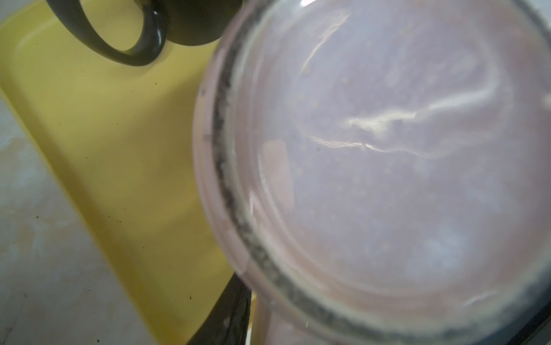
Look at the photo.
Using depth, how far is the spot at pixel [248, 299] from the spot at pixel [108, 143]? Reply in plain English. Roughly 5.8 in in a straight line.
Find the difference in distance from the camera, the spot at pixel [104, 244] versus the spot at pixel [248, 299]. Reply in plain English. Something like 1.6 in.
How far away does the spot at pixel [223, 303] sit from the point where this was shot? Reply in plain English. I'd estimate 2.7 in.
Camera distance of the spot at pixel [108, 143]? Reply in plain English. Close to 5.7 in.
